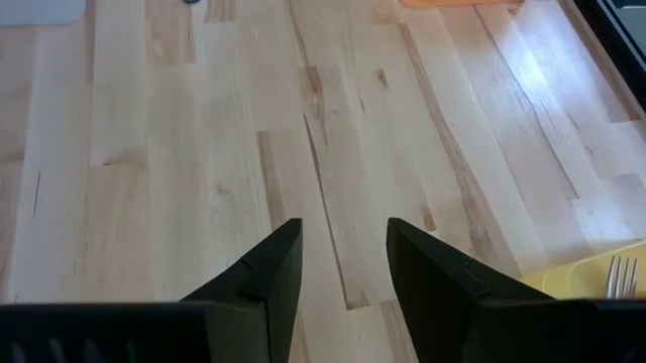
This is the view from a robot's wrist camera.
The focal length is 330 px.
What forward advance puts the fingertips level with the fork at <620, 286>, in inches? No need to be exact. About 5 inches.
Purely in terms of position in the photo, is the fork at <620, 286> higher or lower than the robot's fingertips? Lower.
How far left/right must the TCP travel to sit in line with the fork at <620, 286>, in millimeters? Right 231 millimeters.
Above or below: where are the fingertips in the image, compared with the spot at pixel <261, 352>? Above.
